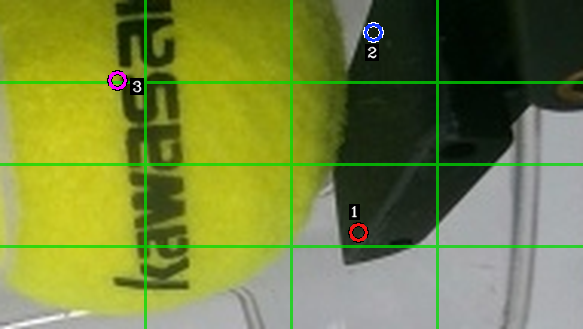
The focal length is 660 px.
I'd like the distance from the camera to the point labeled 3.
Roughly 6.1cm from the viewpoint.
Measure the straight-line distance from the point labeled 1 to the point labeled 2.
Somewhere around 2.9cm.
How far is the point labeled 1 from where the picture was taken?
Its depth is about 9.9cm.
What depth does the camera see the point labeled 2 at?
9.2cm from the camera.
